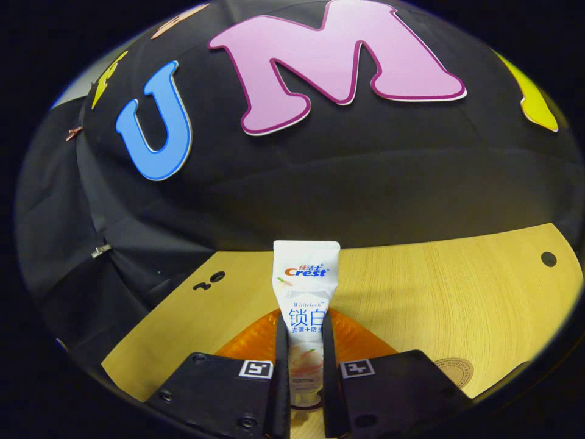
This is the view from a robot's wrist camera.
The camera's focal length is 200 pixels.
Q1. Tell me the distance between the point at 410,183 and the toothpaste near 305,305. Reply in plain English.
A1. The actual distance between the point at 410,183 and the toothpaste near 305,305 is close to 28.8 centimetres.

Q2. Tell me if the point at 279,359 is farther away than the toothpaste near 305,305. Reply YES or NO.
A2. NO.

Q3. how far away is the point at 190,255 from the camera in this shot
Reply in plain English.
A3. The point at 190,255 is at a depth of 69.0 centimetres.

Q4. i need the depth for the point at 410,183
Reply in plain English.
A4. In camera coordinates, the point at 410,183 has a depth of 28.5 centimetres.

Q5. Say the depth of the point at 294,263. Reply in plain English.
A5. Relative to the camera, the point at 294,263 sits at a depth of 13.3 centimetres.

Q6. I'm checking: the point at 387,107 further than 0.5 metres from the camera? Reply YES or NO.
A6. NO.

